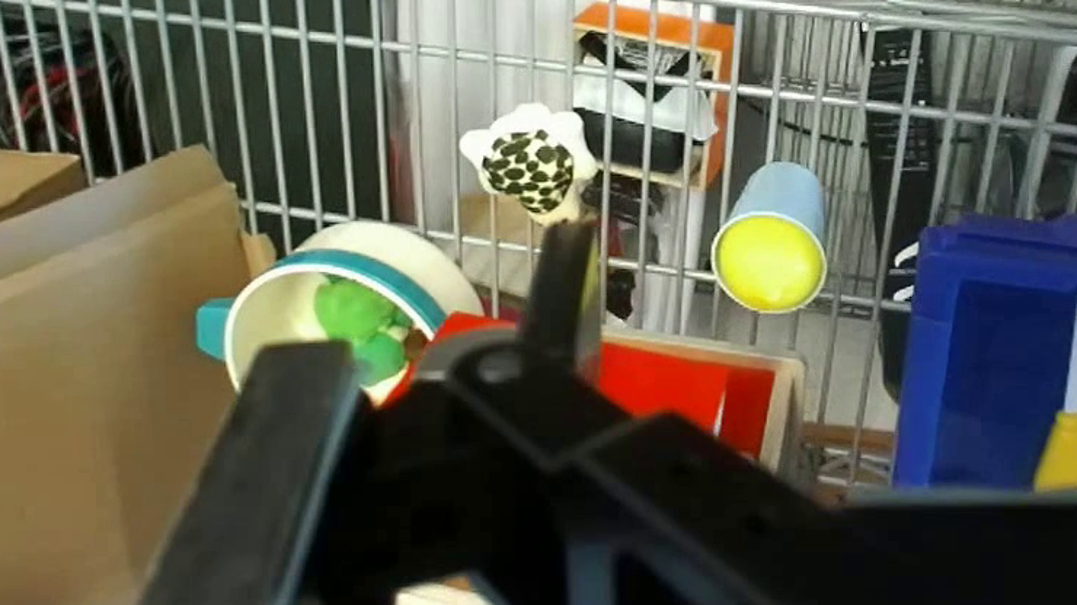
If the arm reached for the image centre instead of the cup, which way would it need to shift to reach the cup, left or right?
right
Suppose a robot must pull the cup, not push it, so it lines up with the image centre. Which side of the cup should the gripper hold, left or right?
left
